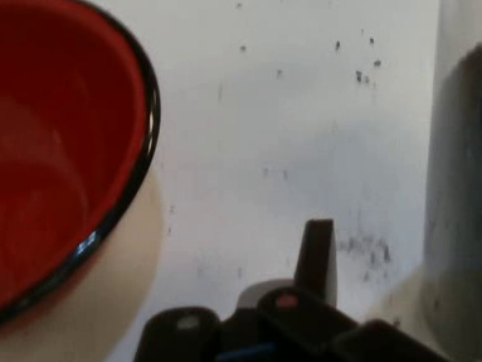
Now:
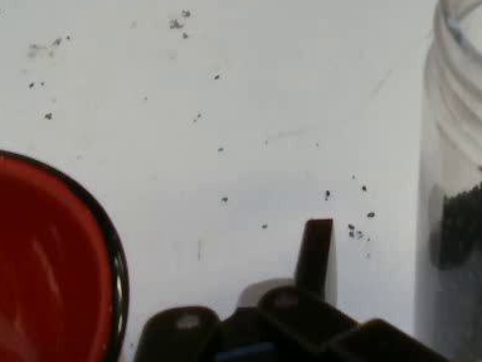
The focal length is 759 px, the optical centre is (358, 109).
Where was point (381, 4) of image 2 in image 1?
out of view
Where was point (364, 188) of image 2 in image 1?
[371, 40]
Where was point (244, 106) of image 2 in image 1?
out of view
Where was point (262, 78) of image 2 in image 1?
out of view
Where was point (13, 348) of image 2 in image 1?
[58, 168]
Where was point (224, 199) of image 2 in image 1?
[242, 48]
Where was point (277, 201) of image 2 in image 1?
[292, 51]
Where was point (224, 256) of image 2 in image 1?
[244, 97]
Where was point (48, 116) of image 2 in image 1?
out of view
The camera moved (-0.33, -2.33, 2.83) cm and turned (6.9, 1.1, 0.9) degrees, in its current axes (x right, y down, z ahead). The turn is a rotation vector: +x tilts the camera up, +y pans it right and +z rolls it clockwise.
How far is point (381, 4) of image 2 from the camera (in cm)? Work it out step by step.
In image 1: out of view, so can't triangulate
Depth ≈ 42.8 cm
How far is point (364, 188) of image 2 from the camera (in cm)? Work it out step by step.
In image 1: (371, 40)
Lens distortion: small
With the camera's turn undone = (371, 40) rotated by (-6.9, -1.1, -0.9) degrees = (356, 132)
Shift in y = 132 - 188 = -56 px
Pixels from centre = 132 - 109 = 23 px
Depth = (focal length * move down - pixels from centre * move ahead) / shift = (759 * (-2.33) - 23 * 2.83) / (-56) = (-1768.47 - 65.09) / (-56) = -1833.56 / (-56) = 32.7 cm
